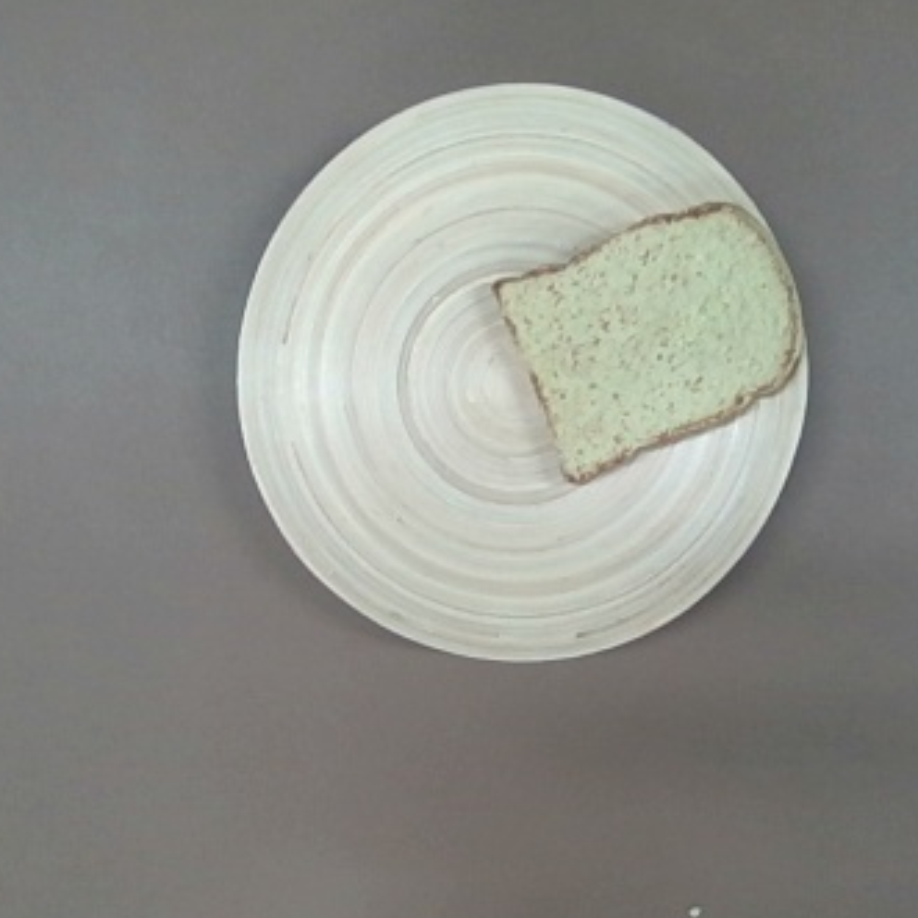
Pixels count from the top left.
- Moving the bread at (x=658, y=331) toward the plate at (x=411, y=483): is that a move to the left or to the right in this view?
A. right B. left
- B. left
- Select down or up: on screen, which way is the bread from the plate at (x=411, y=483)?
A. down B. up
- B. up
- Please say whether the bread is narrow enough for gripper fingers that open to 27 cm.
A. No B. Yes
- B. Yes
